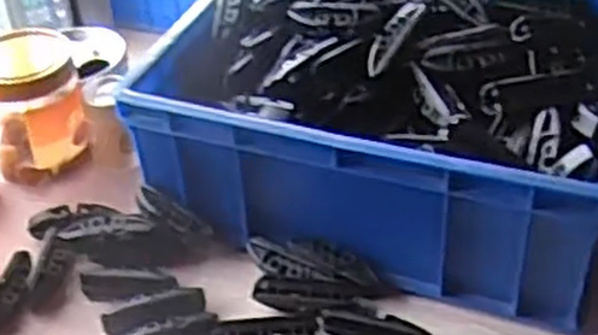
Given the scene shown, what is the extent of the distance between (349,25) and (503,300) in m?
0.234

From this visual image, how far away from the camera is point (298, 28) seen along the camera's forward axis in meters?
0.704

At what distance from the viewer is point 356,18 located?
0.689 metres

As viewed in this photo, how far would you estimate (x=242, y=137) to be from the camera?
1.985 feet

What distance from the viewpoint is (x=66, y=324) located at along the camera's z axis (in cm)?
62.0

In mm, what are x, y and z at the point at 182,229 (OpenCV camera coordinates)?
(-86, 46, 655)

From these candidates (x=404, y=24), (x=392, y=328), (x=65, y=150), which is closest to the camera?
(x=392, y=328)

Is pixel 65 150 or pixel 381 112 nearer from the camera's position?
pixel 381 112

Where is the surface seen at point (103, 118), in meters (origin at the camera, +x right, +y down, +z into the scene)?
(-0.163, -0.041, 0.729)

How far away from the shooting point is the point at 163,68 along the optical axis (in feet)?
2.193

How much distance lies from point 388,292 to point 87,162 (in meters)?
0.297

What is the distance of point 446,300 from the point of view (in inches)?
24.59

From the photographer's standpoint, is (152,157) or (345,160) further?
(152,157)

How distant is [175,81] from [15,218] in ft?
0.612

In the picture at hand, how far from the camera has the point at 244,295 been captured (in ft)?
2.089

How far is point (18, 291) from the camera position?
2.042ft

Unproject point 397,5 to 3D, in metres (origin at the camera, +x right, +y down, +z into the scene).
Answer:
(0.076, -0.126, 0.699)

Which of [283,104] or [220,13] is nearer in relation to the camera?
[283,104]

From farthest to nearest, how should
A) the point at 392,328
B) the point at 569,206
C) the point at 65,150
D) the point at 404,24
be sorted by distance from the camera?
1. the point at 65,150
2. the point at 404,24
3. the point at 392,328
4. the point at 569,206

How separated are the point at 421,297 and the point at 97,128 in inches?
11.87

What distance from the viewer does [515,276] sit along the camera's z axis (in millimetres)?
593

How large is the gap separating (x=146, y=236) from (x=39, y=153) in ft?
0.481

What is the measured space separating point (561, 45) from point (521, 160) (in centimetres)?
11.4
